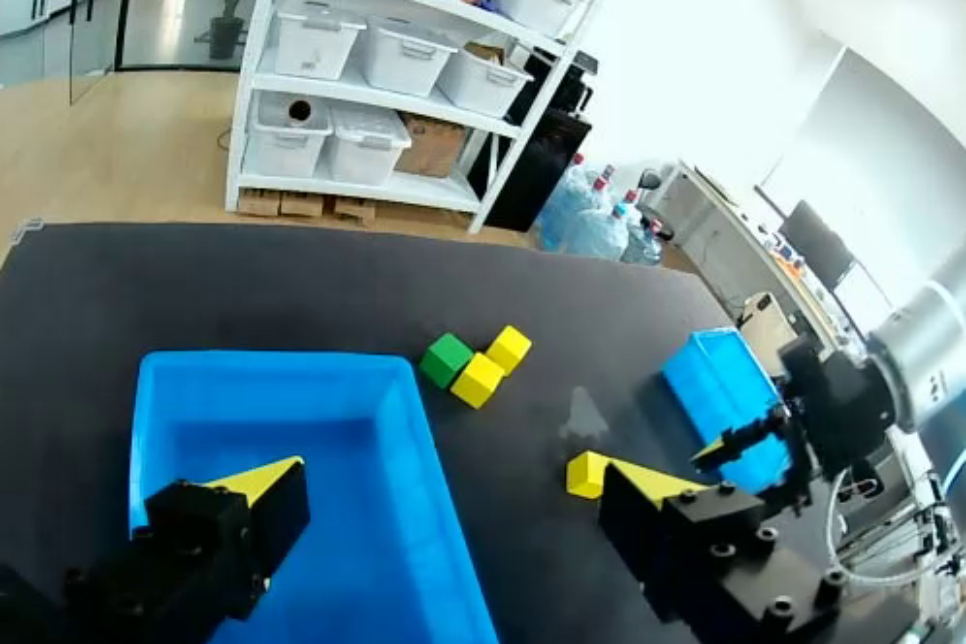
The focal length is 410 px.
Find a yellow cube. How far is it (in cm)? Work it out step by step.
Pixel: (480, 377)
Edge pixels: (463, 400), (492, 362)
Size in the image = sqrt((492 - 463)**2 + (400 - 362)**2) = 48 px
Actual size ~ 4.1 cm
Depth = focal length * actual size / size in the image = 410 * 4.1 / 48 = 35.0 cm
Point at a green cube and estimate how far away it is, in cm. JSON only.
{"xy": [449, 355], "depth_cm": 33.9}
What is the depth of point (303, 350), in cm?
31.6
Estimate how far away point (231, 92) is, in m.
2.00
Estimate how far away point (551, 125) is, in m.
1.64
